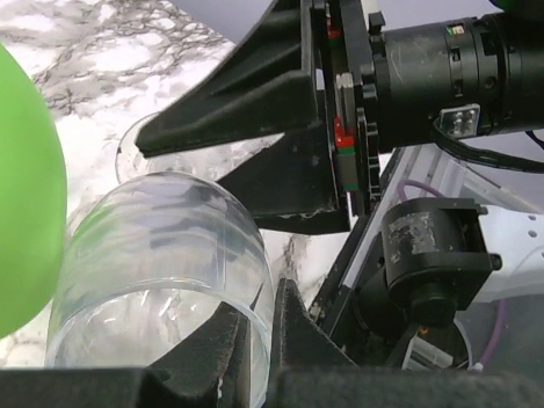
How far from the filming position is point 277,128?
18.7 centimetres

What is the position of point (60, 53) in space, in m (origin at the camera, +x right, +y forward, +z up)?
(-0.231, 0.513, 0.164)

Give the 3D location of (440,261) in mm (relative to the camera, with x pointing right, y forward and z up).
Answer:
(117, 309, -40)

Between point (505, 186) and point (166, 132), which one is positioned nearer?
point (166, 132)

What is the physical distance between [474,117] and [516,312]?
14.88 inches

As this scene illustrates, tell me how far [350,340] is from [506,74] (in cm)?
27.5

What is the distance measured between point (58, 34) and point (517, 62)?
0.501 meters

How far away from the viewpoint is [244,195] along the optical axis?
23.3 cm

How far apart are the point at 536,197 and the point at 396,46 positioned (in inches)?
20.83

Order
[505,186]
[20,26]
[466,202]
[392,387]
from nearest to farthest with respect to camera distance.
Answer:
[392,387]
[466,202]
[20,26]
[505,186]

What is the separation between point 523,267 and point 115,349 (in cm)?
28.3

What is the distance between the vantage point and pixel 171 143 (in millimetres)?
194

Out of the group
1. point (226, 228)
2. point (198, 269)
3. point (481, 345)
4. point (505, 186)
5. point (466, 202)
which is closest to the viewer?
point (198, 269)

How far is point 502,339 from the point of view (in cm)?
46.2

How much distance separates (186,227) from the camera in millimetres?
154

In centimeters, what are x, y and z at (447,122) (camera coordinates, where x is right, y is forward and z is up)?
(8.0, 20.7, 3.7)

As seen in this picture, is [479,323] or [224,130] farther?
[479,323]

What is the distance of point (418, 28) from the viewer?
0.210 meters

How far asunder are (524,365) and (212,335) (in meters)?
0.470

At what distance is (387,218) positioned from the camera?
14.19 inches

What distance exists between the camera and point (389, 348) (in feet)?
1.338

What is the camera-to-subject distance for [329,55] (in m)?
0.215

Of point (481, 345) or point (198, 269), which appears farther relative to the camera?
point (481, 345)
